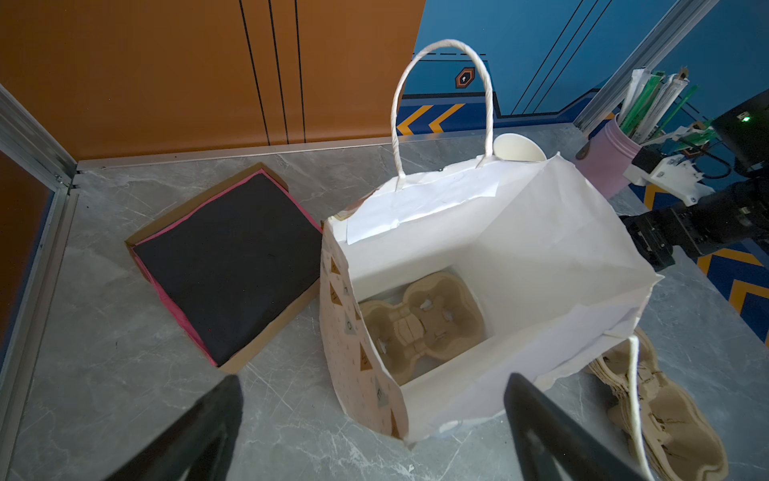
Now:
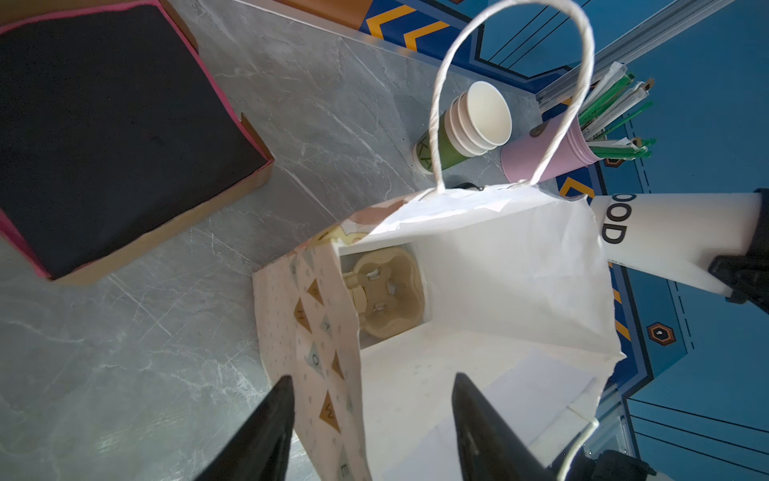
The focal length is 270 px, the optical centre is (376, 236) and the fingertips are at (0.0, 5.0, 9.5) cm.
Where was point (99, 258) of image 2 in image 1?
[243, 347]
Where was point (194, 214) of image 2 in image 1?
[298, 303]
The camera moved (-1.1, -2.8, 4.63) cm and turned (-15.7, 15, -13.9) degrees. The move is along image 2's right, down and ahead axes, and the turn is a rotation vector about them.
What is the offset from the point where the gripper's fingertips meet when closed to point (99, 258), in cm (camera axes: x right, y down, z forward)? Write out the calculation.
Same point in image 1: (243, 347)
Lens distortion: small
Without the rotation = (243, 347) rotated by (15.7, -15, 13.9) degrees = (134, 233)
Parallax in x = 134 - 99 = 35 px
Pixels from centre = 134 - 376 = -242 px
Depth = (focal length * move right - pixels from centre * move ahead) / parallax = (270 * (-1.1) - (-242) * 4.63) / 35 = (-297 - (-1120.46)) / 35 = 823.46 / 35 = 23.5 cm
Right of the camera = (x - centre x) * depth / focal length = (99 - 376) * 23.5 / 270 = -24.1 cm
Down from the camera = (y - centre y) * depth / focal length = (258 - 236) * 23.5 / 270 = 1.9 cm
From the fingertips = (right, down, depth) - fingertips = (-24.1, 1.9, 23.5) - (0.0, 5.0, 9.5) = (-24.1, -3.1, 14.0) cm
Would closing now pinch that exact spot? no
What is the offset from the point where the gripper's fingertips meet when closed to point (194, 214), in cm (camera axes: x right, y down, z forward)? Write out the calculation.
Same point in image 1: (298, 303)
Lens distortion: small, but non-square pixels can throw off triangulation
Depth by eye: about 27.5 cm
Right of the camera: about -18.6 cm
Down from the camera: about -2.1 cm
From the fingertips = (right, down, depth) - fingertips = (-18.6, -2.1, 27.5) - (0.0, 5.0, 9.5) = (-18.6, -7.1, 18.0) cm
Would closing now pinch that exact spot? no
